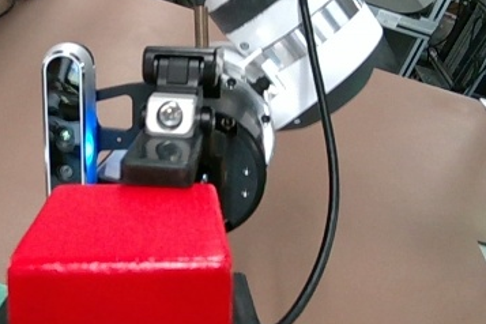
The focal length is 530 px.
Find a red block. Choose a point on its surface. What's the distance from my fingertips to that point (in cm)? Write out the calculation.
Where the fingertips would meet: at (131, 300), depth ≈ 16.4 cm
Red block: at (123, 278), depth ≈ 10.5 cm
Forward = object depth - fingertip depth = 10.5 - 16.4 = -5.9 cm
Right of the fingertips ≈ 0.2 cm
Down from the fingertips ≈ -2.7 cm
Total distance = √(forward² + right² + down²) = √((-5.9)² + 0.2² + (-2.7)²) = 6.5 cm
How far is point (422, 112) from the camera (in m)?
1.223
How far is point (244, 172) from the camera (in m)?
0.314
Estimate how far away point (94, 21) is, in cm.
120.1
